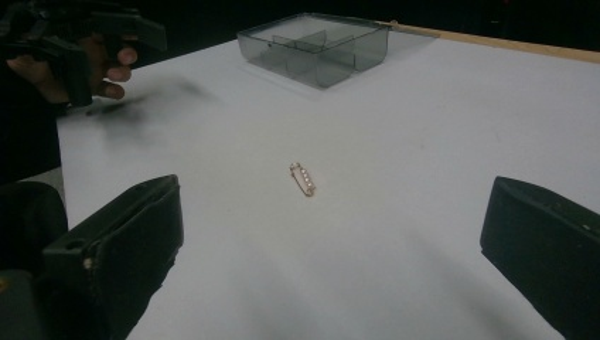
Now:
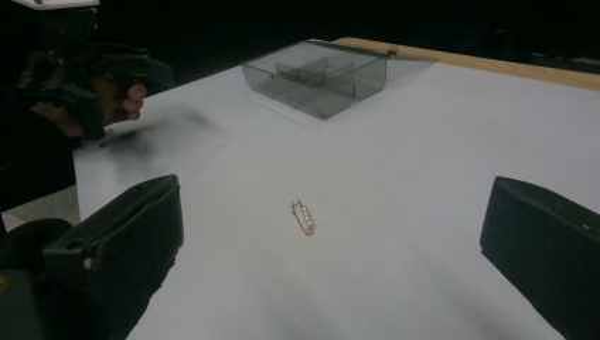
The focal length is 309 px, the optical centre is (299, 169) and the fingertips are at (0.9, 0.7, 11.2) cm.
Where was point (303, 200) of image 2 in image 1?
[302, 163]
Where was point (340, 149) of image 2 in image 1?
[340, 117]
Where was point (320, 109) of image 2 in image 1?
[319, 79]
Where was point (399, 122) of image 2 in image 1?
[401, 92]
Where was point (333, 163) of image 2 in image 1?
[332, 130]
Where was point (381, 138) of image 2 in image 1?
[382, 107]
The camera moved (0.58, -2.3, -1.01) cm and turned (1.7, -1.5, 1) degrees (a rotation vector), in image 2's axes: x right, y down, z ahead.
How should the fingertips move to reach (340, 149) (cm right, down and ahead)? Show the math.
Match in image 1: (340, 117)
Lens distortion: small
Corrected for the turn = (340, 117) rotated by (-1.7, 1.5, -1) degrees = (347, 125)
Disparity in y = 125 - 149 = -24 px
Pixels from centre = 125 - 169 = -44 px
Depth = (focal length · move down - pixels from centre · move ahead) / disparity = (309 · (-2.3) - (-44) · (-1.01)) / (-24) = (-710.7 - 44.44) / (-24) = -755.14 / (-24) = 31.5 cm
Right of the camera = (x - centre x) · depth / focal length = (340 - 299) · 31.5 / 309 = 4.2 cm
Down from the camera = (y - centre y) · depth / focal length = (149 - 169) · 31.5 / 309 = -2.0 cm
From the fingertips = (right, down, depth) - fingertips = (4.2, -2.0, 31.5) - (0.9, 0.7, 11.2) = (3.3, -2.7, 20.3) cm
Between the fingers? no
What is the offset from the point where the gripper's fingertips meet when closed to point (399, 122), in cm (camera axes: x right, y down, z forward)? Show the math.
Match in image 1: (401, 92)
Lens distortion: small
Corrected for the turn = (401, 92) rotated by (-1.7, 1.5, -1) degrees = (408, 99)
Disparity in y = 99 - 122 = -23 px
Pixels from centre = 99 - 169 = -70 px
Depth = (focal length · move down - pixels from centre · move ahead) / disparity = (309 · (-2.3) - (-70) · (-1.01)) / (-23) = (-710.7 - 70.7) / (-23) = -781.4 / (-23) = 34.0 cm
Right of the camera = (x - centre x) · depth / focal length = (399 - 299) · 34.0 / 309 = 11.0 cm
Down from the camera = (y - centre y) · depth / focal length = (122 - 169) · 34.0 / 309 = -5.2 cm
From the fingertips = (right, down, depth) - fingertips = (11.0, -5.2, 34.0) - (0.9, 0.7, 11.2) = (10.1, -5.9, 22.8) cm
Between the fingers? no
